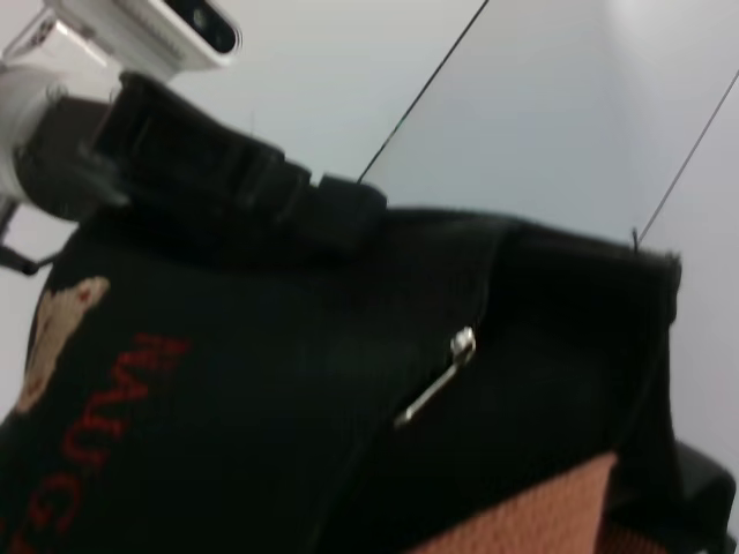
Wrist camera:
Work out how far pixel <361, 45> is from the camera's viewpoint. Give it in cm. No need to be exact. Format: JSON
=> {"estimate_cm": 84}
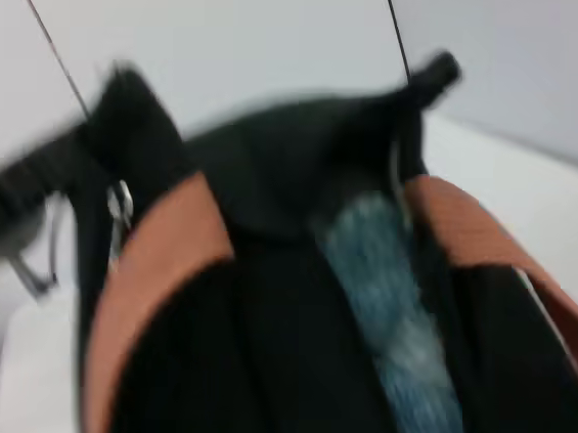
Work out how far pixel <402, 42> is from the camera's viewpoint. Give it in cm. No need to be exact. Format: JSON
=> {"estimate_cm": 83}
